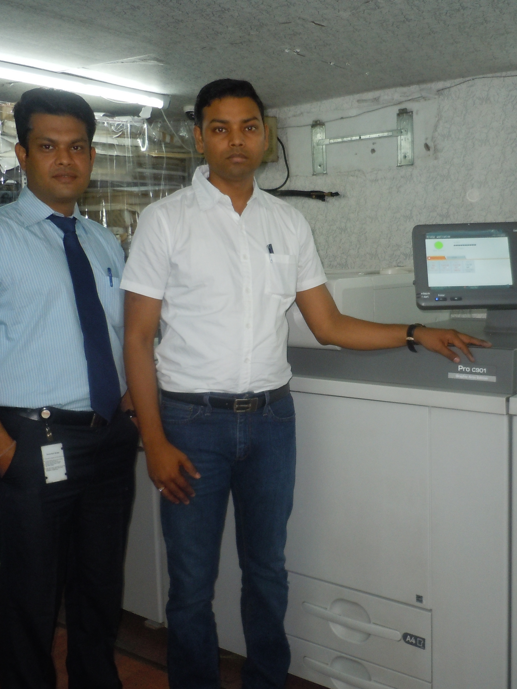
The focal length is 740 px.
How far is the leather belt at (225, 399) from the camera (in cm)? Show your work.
Opposite edges: (162, 395), (289, 388)
Physical span ≈ 29.8 cm
Apparent span = √((289 − 162)² + (395 − 388)²) = 127 px
Depth = focal length × physical span ÷ apparent span = 740 × 29.8 ÷ 127 = 173.6 cm
